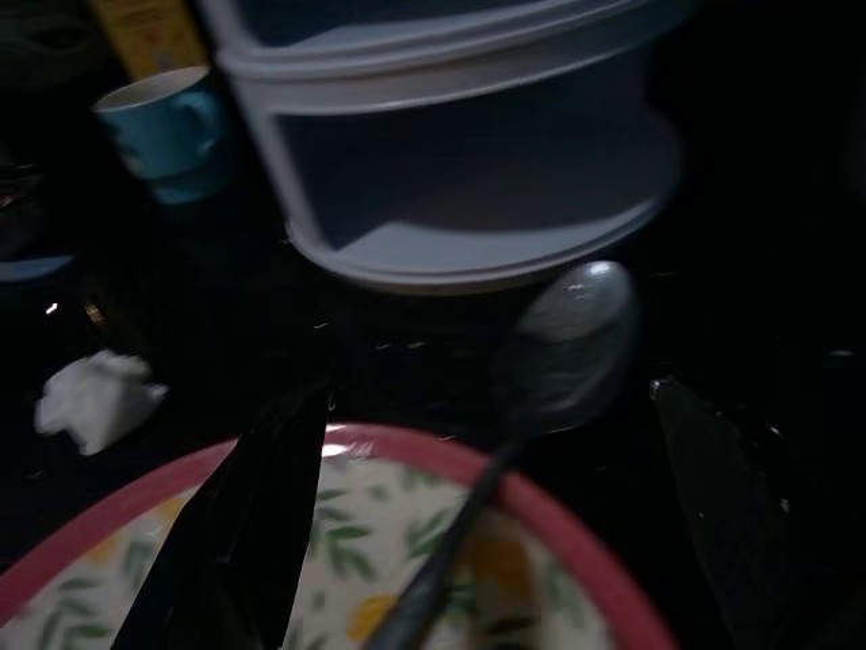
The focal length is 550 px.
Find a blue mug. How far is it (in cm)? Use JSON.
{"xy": [169, 129], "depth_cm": 37.6}
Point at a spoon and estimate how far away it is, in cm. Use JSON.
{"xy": [563, 339], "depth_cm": 22.2}
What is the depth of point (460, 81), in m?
0.208
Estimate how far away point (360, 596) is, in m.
0.160
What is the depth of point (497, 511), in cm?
17.1
